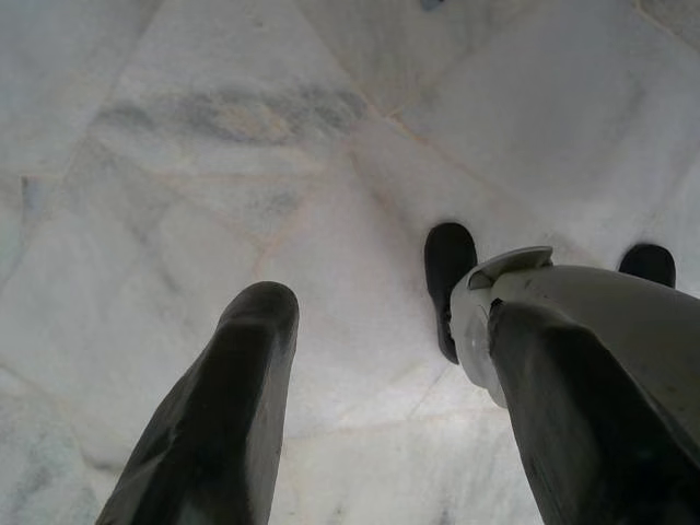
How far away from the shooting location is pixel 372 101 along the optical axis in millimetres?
613

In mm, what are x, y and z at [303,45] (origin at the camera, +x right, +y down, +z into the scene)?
(-69, -298, 613)

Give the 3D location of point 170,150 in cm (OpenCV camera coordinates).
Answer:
(-26.6, -16.1, 64.5)

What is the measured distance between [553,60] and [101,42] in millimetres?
635

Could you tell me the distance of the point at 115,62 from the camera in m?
0.64

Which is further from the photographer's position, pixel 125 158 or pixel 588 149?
pixel 125 158

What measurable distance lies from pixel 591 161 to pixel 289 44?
1.458 feet

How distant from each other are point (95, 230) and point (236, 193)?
22.7 cm

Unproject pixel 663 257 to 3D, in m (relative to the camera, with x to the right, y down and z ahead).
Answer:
(0.425, -0.005, 0.606)

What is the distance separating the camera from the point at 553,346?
76 mm

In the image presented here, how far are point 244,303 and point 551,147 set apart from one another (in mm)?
616

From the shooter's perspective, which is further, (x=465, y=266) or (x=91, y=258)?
(x=91, y=258)

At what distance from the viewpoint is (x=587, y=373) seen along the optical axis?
2.70 inches

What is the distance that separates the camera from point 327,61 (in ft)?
2.01

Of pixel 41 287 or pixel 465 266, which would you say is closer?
pixel 465 266

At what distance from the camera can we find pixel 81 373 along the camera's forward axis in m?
0.69

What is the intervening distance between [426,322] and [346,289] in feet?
0.41

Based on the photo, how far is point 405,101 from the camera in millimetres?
610

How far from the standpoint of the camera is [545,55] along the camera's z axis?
1.946 ft

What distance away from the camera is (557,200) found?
2.004ft

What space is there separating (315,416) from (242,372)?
0.64 meters
